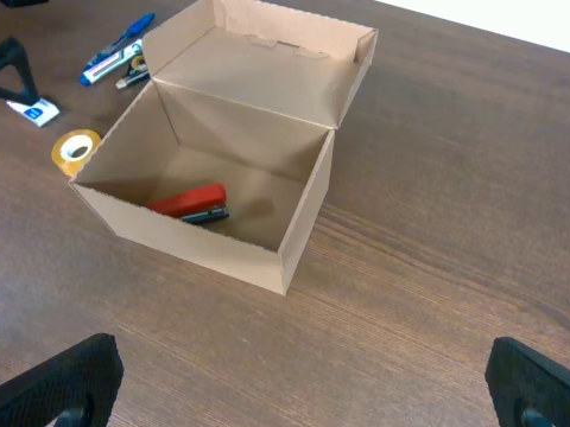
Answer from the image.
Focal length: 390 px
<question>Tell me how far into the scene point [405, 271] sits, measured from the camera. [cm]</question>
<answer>38.5 centimetres.</answer>
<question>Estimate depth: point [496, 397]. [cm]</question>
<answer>8.8 centimetres.</answer>
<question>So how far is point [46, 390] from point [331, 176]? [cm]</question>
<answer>39.3 centimetres.</answer>
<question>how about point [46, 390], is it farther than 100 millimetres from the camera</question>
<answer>No.</answer>
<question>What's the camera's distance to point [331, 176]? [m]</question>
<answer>0.445 metres.</answer>
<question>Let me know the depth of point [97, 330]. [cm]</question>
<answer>37.0 centimetres.</answer>
